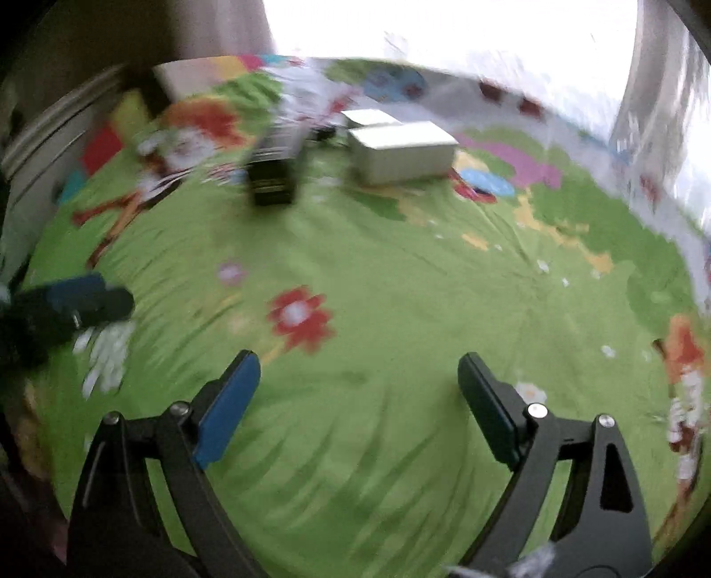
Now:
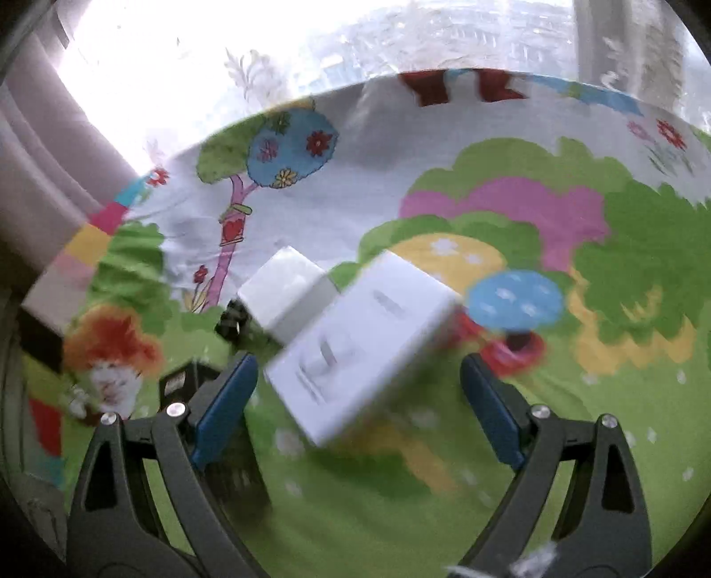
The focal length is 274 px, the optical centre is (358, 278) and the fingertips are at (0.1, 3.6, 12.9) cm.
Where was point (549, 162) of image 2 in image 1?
[540, 151]
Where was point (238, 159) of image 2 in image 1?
[359, 77]
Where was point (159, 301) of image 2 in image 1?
[262, 120]
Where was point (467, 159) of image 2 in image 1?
[493, 131]
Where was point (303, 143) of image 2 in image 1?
[404, 87]
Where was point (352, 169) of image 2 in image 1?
[426, 111]
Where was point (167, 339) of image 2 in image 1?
[258, 137]
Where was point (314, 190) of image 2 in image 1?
[399, 110]
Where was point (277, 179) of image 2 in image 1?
[379, 96]
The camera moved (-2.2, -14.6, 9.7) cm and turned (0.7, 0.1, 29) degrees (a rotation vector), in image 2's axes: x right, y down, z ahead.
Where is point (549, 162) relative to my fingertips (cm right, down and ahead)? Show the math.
Match in image 1: (540, 151)
Lens distortion: too large to triangulate
Depth ≈ 14.7 cm
Right of the camera ≈ 13.5 cm
Down from the camera ≈ -8.3 cm
Offset = (right, down, depth) − fingertips = (13.5, -8.3, 14.7) − (0.1, 3.6, 12.9) = (13.4, -11.9, 1.8) cm
If I closed now, would that point be between the fingertips? no
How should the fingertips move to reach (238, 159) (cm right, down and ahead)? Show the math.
Match in image 1: (359, 77)
Lens distortion: too large to triangulate
Depth ≈ 25.7 cm
Right of the camera ≈ -13.0 cm
Down from the camera ≈ -12.9 cm
Offset = (right, down, depth) − fingertips = (-13.0, -12.9, 25.7) − (0.1, 3.6, 12.9) = (-13.1, -16.5, 12.8) cm
If I closed now, would that point be between the fingertips? no
